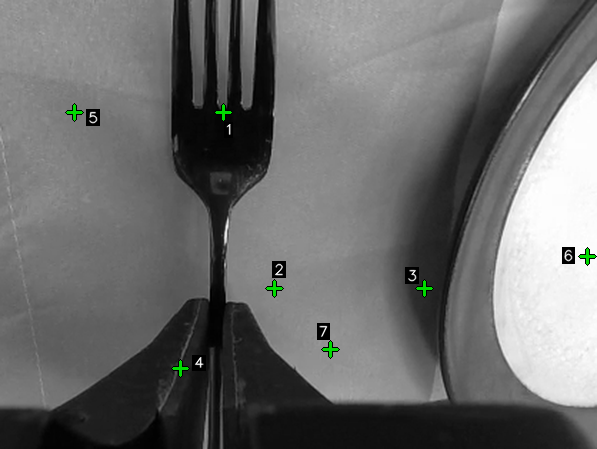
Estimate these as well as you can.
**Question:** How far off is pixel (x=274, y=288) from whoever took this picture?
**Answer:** Estimated at 6.5 inches.

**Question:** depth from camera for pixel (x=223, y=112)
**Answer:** The depth is 4.8 inches.

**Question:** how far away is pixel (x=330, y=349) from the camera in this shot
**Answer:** Close to 7.2 inches.

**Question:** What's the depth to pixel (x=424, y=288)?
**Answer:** Roughly 7.4 inches from the viewpoint.

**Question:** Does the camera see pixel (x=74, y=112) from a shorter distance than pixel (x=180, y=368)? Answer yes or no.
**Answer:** No.

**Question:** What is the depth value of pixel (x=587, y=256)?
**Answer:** Its depth is about 8.3 inches.

